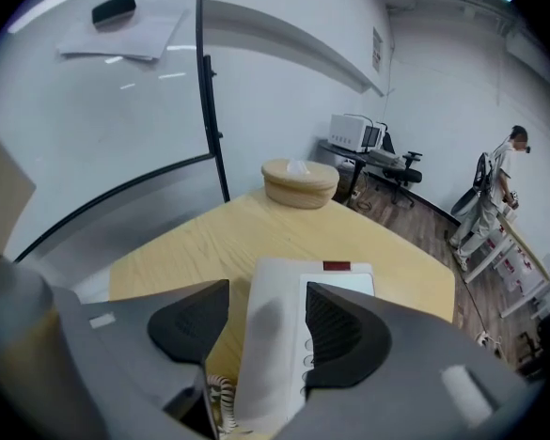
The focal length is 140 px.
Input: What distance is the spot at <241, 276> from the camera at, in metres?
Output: 0.242
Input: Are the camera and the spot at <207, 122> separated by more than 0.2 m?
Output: yes
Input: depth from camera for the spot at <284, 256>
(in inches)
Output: 10.8
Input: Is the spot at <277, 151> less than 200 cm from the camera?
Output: yes
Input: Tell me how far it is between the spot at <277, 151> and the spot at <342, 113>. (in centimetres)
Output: 102.8
